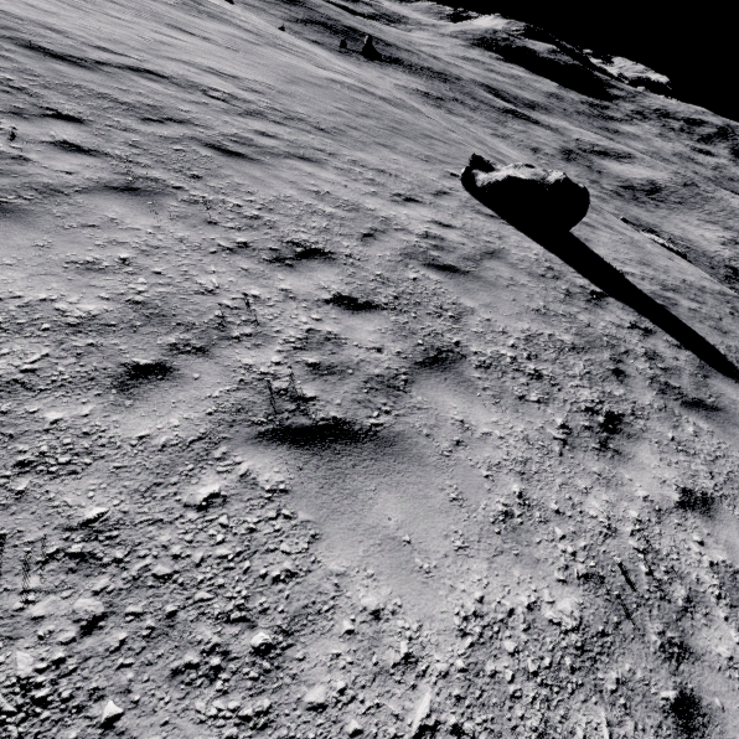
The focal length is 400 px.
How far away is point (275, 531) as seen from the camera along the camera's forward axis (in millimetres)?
2360

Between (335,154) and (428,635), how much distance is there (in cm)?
922

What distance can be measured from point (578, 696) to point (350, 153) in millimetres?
10086

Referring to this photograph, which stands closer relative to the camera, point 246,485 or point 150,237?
point 246,485

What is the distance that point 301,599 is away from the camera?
84.4 inches

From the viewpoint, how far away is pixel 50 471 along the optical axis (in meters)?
2.16

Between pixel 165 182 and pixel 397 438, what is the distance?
14.9 feet

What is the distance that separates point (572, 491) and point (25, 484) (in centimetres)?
392

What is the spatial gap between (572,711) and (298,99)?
13.9 m

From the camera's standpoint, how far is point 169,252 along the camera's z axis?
4.00 meters

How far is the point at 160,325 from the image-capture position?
10.6ft

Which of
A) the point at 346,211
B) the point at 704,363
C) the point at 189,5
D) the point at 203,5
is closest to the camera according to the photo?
the point at 346,211

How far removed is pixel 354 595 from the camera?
7.39 feet

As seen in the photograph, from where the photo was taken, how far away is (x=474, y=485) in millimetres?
3176

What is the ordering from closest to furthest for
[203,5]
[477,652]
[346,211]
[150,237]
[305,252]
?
[477,652], [150,237], [305,252], [346,211], [203,5]

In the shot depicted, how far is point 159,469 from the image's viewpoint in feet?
7.81

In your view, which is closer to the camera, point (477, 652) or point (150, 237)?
point (477, 652)

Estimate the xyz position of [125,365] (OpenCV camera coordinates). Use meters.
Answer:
(-1.76, -0.03, 2.83)

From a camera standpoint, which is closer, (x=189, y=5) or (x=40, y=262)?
(x=40, y=262)

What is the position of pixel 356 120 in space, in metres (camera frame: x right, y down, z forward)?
(-0.42, -7.70, 12.25)

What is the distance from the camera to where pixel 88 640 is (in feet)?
5.66

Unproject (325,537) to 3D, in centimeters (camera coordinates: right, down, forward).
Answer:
(-27, 103, 244)

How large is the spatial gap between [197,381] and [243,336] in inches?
26.5
